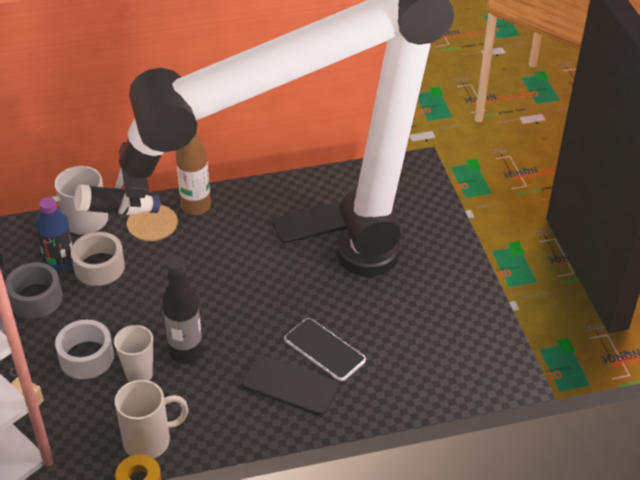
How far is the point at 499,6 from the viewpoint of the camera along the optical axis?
361.1cm

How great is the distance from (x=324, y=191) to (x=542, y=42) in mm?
2143

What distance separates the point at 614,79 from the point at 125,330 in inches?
61.72

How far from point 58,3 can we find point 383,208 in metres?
0.781

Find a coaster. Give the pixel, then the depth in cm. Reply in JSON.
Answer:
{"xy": [153, 224], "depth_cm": 229.6}

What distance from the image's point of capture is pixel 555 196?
11.460 ft

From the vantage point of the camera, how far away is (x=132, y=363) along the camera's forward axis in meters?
1.969

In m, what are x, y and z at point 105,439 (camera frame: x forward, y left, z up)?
(1.943, 0.358, -0.333)

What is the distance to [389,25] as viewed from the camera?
1.821m

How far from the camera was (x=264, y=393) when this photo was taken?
6.570 feet

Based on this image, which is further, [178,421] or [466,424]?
[178,421]

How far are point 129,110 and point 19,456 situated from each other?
0.900m

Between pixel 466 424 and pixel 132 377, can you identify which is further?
pixel 132 377

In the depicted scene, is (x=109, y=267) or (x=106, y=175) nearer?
(x=109, y=267)

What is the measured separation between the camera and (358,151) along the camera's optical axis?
2784mm

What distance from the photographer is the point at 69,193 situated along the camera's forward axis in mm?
2304

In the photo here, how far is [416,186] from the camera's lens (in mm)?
2385

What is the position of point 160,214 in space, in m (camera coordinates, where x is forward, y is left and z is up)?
(2.316, 0.318, 0.051)
